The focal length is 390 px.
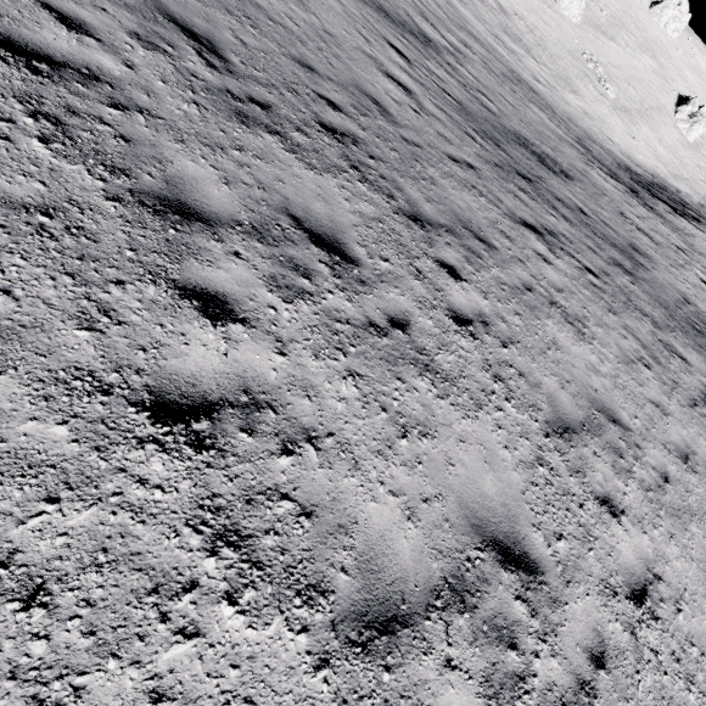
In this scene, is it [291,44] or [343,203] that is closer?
[343,203]

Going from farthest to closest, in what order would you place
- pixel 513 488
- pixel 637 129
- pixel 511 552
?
pixel 637 129
pixel 513 488
pixel 511 552

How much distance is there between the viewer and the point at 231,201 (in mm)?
4438

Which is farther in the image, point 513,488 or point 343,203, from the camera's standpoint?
point 343,203

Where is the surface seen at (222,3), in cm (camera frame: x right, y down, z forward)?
(-244, -656, 723)

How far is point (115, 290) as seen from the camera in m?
3.18

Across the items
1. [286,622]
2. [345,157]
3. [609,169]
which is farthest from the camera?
[609,169]

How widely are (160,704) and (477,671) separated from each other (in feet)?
8.00

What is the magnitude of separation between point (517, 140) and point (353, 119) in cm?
1093

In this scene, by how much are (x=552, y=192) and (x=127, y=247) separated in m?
14.1

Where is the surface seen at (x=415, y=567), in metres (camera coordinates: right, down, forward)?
(0.54, 1.85, 3.38)

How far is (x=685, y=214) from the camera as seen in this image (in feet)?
107

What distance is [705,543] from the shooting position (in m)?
6.36

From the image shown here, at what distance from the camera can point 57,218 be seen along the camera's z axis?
10.6ft

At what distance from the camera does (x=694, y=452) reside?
795 cm

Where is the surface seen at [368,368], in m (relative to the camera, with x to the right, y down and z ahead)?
(0.17, 0.16, 4.24)

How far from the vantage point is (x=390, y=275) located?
538cm

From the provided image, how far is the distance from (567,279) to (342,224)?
6.54 meters

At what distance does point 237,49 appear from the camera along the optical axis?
6.55m

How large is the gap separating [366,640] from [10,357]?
123 inches

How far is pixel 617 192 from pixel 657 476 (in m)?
21.4

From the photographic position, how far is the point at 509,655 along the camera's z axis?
3472 mm

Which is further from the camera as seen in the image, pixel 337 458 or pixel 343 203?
pixel 343 203
